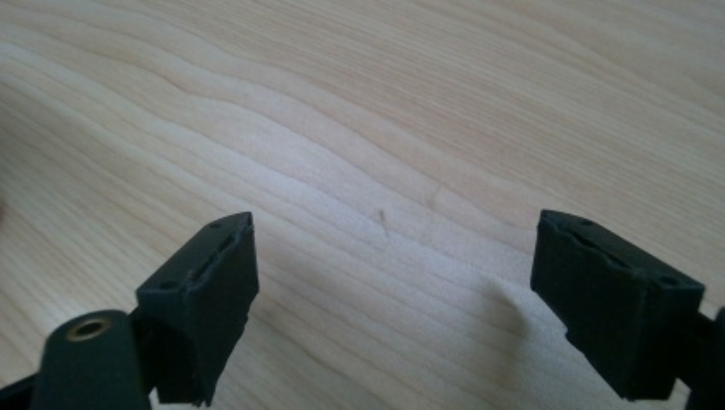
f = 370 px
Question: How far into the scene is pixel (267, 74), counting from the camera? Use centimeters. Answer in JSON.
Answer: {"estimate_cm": 15.6}

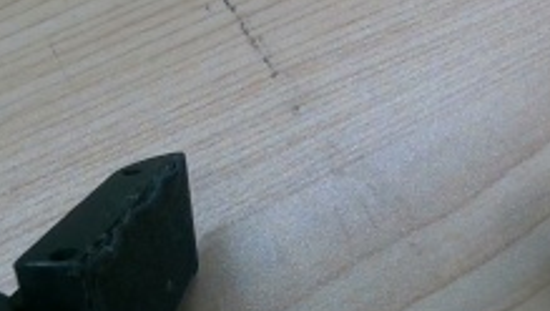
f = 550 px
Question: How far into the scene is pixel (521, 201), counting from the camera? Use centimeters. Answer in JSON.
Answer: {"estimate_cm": 10.6}

